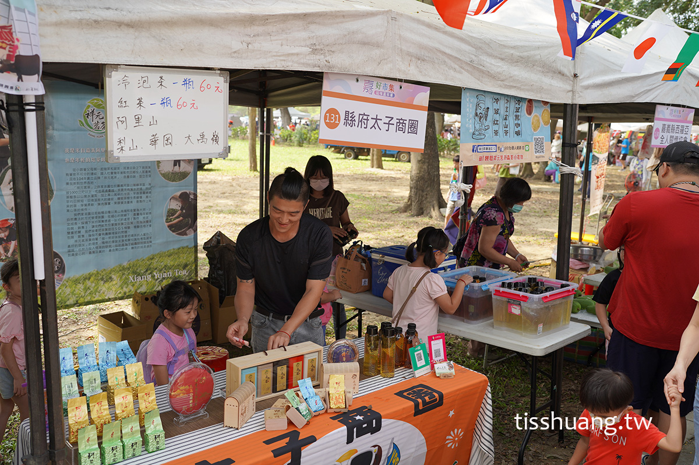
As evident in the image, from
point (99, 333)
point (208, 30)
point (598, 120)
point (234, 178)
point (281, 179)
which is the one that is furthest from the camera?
point (234, 178)

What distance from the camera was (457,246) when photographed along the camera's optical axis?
4766mm

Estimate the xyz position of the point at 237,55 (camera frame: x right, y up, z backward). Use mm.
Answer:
(-456, 721, -2158)

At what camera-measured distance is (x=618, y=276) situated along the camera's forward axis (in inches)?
126

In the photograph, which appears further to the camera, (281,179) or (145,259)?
(145,259)

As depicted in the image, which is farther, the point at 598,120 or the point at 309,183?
the point at 598,120

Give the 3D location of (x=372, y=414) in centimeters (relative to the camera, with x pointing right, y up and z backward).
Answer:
(10, -77, -224)

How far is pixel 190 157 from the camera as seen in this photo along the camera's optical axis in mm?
2162

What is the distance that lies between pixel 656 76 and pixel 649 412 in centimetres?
229

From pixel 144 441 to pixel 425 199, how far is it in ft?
34.5

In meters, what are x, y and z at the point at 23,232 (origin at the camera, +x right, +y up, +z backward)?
(-1.09, 0.00, -1.78)

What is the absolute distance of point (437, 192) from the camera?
39.7 feet

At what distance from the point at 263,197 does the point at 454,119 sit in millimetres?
25057

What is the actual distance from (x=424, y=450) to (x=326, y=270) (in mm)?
997

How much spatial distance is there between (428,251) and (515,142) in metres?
0.95

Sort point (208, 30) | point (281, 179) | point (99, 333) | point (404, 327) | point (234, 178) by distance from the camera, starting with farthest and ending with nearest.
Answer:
point (234, 178), point (99, 333), point (404, 327), point (281, 179), point (208, 30)

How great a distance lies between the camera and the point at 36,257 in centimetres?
179

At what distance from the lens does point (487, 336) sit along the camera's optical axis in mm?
3197

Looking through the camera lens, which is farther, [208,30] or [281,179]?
[281,179]

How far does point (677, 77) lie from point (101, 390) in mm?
4218

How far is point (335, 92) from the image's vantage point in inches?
99.2

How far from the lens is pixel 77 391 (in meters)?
2.10

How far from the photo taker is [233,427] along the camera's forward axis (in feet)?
6.90
